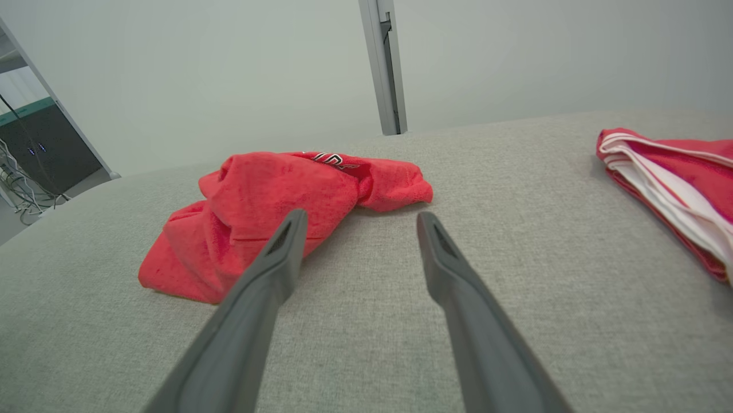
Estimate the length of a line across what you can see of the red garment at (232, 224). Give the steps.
Real span: about 20.1 cm
Edge pixels: (139, 269), (372, 158)
Span in pixels = sqrt((372 - 139)^2 + (269 - 158)^2) = 258 px
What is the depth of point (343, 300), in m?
0.18
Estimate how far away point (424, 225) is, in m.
0.10
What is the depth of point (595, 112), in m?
0.35
